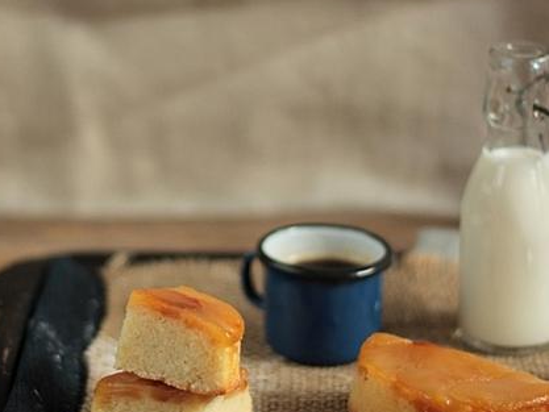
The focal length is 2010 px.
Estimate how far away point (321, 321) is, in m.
1.142
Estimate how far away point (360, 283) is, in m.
1.141
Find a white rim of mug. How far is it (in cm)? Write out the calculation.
Pixel: (328, 270)
Edges: (257, 250), (392, 258)
Span in pixels = √((392 − 257)² + (258 − 250)²) = 135 px
True span ≈ 7.7 cm
Distance from the camera = focal length × true span / span in pixels = 2010 × 7.7 / 135 = 114.6 cm
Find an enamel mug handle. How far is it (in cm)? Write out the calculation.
Pixel: (249, 281)
Edges: (245, 254), (258, 307)
Span in pixels = √((258 − 245)² + (307 − 254)²) = 55 px
True span ≈ 3.3 cm
Distance from the camera = focal length × true span / span in pixels = 2010 × 3.3 / 55 = 120.6 cm
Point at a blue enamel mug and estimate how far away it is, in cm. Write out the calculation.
Pixel: (319, 290)
Edges: (312, 363), (325, 224)
Span in pixels = √((325 − 312)² + (363 − 224)²) = 140 px
True span ≈ 8.0 cm
Distance from the camera = focal length × true span / span in pixels = 2010 × 8.0 / 140 = 114.9 cm
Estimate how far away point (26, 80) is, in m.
1.488
